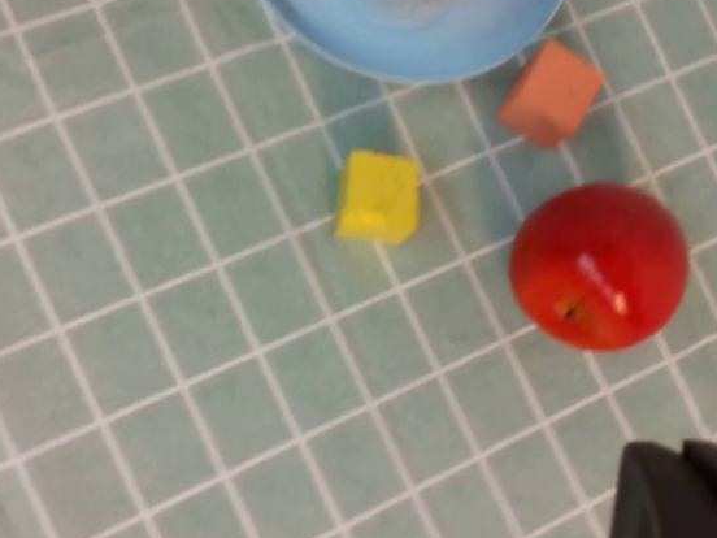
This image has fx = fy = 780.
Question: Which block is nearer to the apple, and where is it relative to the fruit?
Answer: The orange block is nearer, just above the apple in the photo.

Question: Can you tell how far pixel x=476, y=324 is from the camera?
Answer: Roughly 40.8 cm.

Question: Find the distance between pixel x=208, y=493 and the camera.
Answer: Roughly 37.5 cm.

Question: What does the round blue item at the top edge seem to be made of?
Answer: It looks like smooth plastic, though it could be glazed ceramic.

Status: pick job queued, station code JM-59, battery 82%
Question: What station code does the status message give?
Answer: JM-59

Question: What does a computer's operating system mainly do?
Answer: It manages the hardware and runs programs.

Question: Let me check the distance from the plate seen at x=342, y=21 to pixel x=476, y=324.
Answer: Roughly 17.3 cm.

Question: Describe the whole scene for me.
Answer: A few items sit on a pale green surface crossed by a grid of white lines. There is a yellow block, an orange block, a shiny red apple, and part of a round blue dish at the top. A dark shape, probably part of the gripper, shows in the lower right corner.

